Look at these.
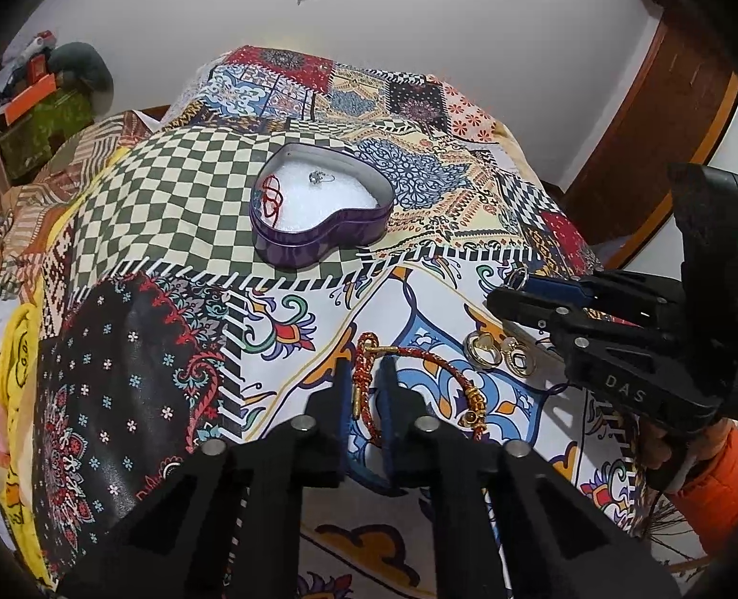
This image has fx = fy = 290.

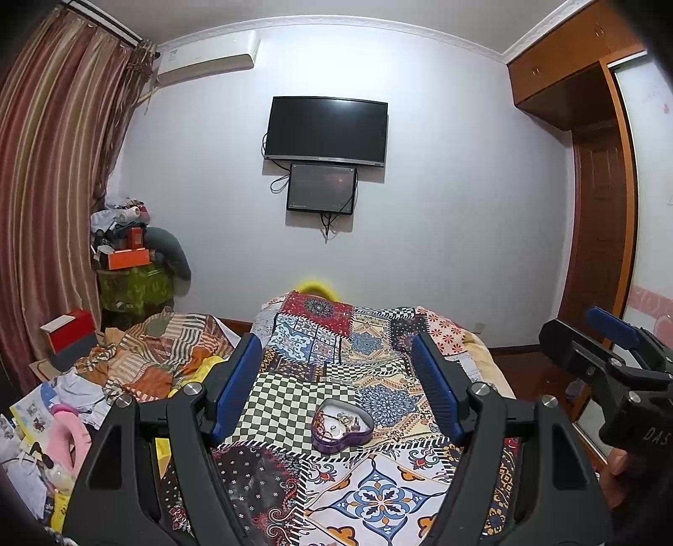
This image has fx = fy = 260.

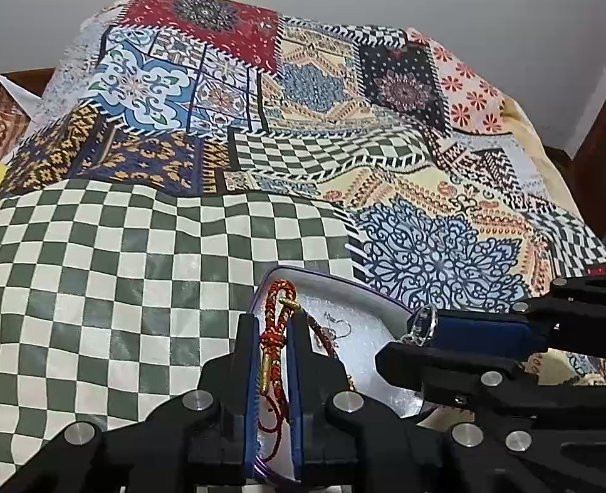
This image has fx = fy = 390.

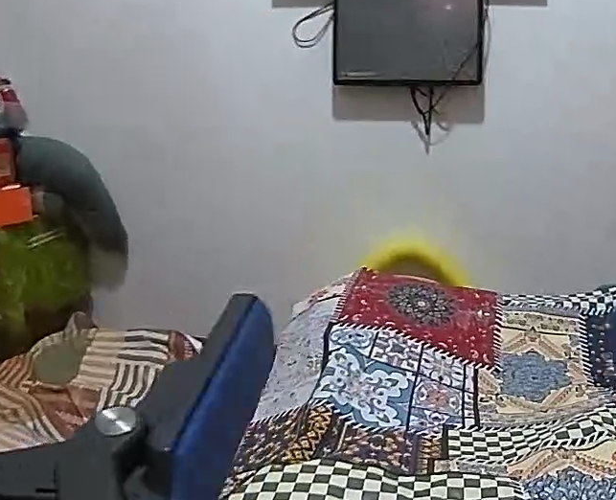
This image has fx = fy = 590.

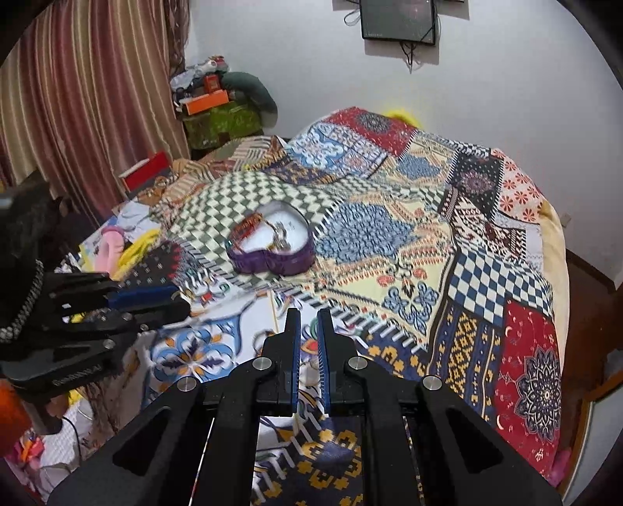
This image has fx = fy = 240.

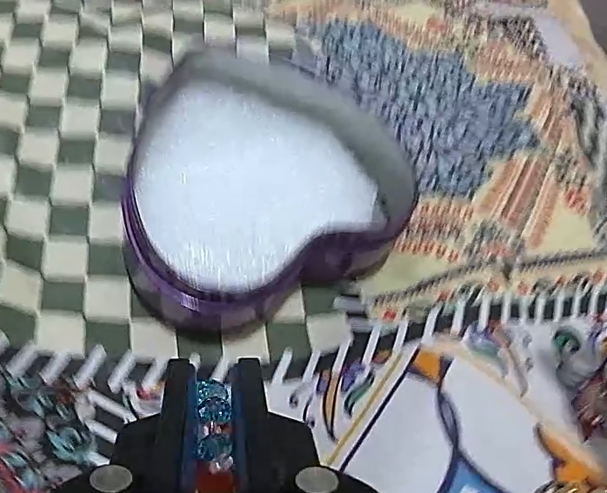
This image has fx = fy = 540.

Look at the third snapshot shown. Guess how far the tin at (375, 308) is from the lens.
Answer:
18.7 cm.
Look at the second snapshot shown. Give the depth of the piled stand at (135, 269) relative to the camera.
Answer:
116.1 cm.
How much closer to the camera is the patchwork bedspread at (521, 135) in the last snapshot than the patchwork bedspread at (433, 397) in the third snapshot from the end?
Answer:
48.9 cm.
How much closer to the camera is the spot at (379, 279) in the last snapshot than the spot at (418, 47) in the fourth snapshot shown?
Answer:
122.0 cm.
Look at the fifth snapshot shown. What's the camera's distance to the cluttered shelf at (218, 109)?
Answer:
126.8 cm.
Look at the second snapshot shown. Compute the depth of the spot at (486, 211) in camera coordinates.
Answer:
153.0 cm.
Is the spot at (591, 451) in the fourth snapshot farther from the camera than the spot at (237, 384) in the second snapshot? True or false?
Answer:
True.
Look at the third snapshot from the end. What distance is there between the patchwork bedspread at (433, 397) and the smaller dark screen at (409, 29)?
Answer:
101.8 cm.
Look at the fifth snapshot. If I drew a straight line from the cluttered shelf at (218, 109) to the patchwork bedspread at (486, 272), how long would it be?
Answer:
161.5 cm.
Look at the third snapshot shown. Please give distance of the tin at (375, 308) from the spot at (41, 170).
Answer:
23.3 cm.
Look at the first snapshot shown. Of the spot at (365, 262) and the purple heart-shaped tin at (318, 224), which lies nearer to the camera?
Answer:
The purple heart-shaped tin at (318, 224).
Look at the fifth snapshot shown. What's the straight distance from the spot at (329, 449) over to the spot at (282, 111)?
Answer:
182.5 cm.
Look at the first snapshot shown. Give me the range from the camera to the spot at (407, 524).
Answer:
8.2 cm.
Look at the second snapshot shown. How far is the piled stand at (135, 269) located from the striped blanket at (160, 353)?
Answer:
67.9 cm.
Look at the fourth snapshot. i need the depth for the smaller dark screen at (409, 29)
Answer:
140.6 cm.
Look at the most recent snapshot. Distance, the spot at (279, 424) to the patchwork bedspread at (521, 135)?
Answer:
19.6 cm.
